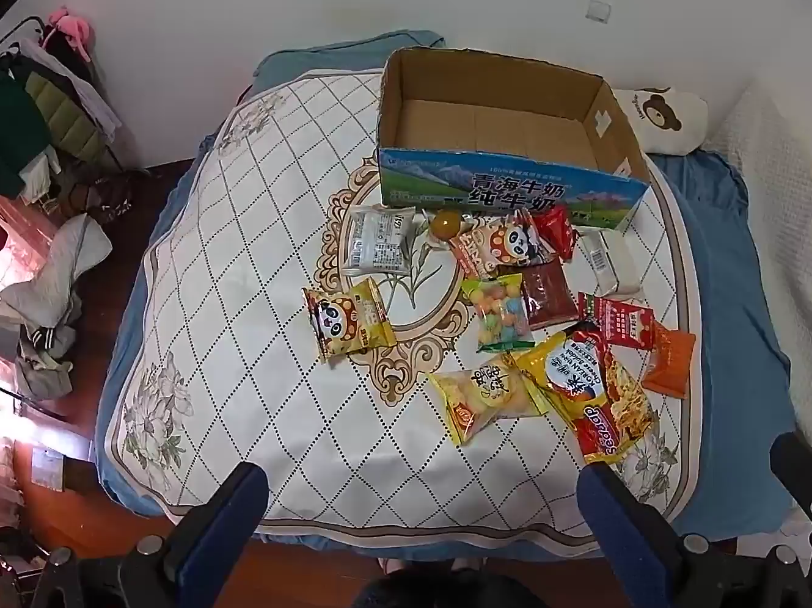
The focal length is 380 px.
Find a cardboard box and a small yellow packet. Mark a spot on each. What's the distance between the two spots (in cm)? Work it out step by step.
Cardboard box: pixel (475, 131), depth ≈ 45.6 cm
Small yellow packet: pixel (349, 322), depth ≈ 36.6 cm
Offset across the image ≈ 31.9 cm
Depth offset = 45.6 - 36.6 = 9.0 cm
Total distance = √(offset across the image² + depth offset²) = √(31.9² + 9.0²) = 33.1 cm
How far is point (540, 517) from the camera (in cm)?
39.4
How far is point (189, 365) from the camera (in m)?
0.355
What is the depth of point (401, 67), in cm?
41.0
